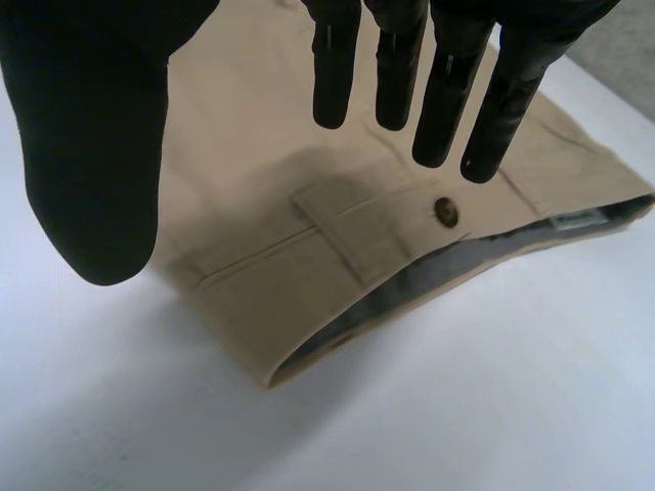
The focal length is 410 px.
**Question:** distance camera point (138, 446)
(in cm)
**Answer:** 12.8

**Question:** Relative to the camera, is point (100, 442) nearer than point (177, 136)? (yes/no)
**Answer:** yes

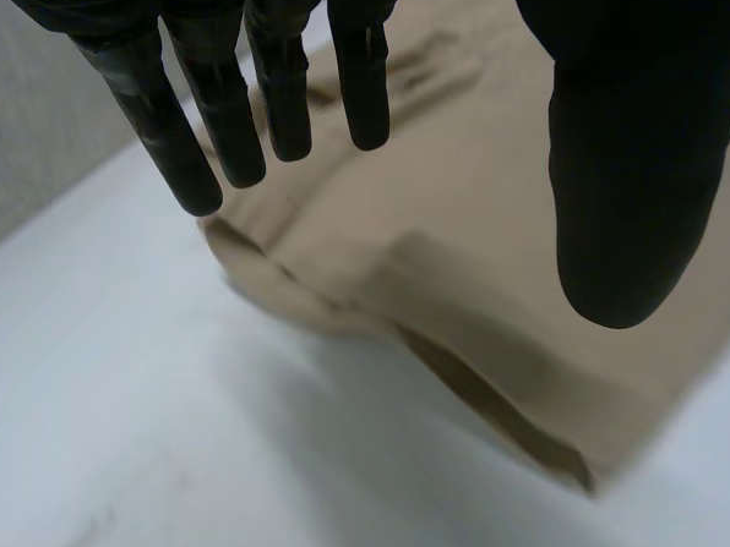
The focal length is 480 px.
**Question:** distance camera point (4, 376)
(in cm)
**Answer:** 34.9

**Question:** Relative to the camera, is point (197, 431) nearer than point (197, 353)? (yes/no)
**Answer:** yes

